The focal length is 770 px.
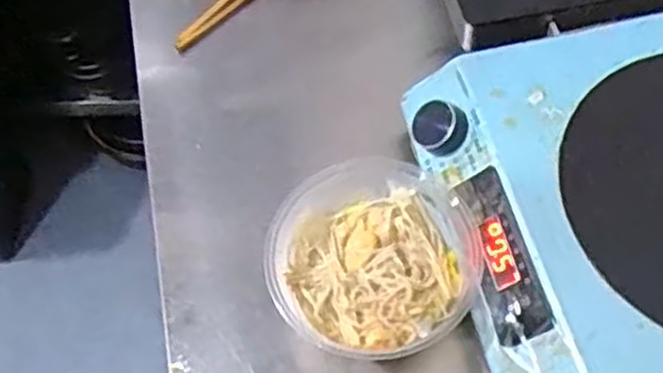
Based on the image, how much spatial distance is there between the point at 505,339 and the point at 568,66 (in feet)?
0.733

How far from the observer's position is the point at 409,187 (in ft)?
1.876

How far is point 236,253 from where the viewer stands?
2.056 feet

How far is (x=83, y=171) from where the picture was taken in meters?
1.572

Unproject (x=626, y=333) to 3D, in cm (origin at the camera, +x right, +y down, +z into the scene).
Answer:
(19.1, 9.4, 49.1)

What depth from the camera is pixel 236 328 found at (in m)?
0.596

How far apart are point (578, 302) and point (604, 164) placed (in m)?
0.114

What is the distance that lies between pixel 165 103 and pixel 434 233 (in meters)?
0.278

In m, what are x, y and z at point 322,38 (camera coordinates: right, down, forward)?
(-0.007, -0.142, 0.738)

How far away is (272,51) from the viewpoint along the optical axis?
736 millimetres

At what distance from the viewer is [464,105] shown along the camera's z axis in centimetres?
59.5

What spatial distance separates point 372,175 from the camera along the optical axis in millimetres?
572

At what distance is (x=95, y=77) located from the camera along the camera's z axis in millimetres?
1439

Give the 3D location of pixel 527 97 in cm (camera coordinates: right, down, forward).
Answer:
(15.4, -7.0, 59.2)

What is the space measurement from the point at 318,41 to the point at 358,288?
28.7cm

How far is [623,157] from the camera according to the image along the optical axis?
56.2 centimetres

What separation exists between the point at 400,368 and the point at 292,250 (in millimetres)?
117
